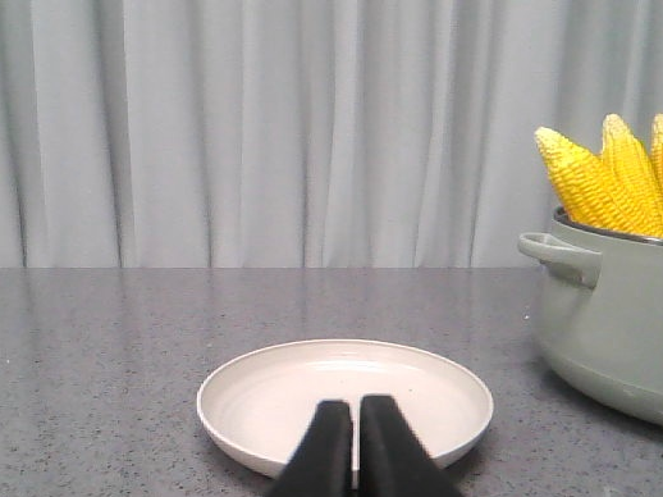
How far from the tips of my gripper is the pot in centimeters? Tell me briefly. The Euclidean distance from the gripper fingertips to the pot is 34.3 cm.
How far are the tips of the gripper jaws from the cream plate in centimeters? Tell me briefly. The separation between the fingertips and the cream plate measures 32.9 cm.
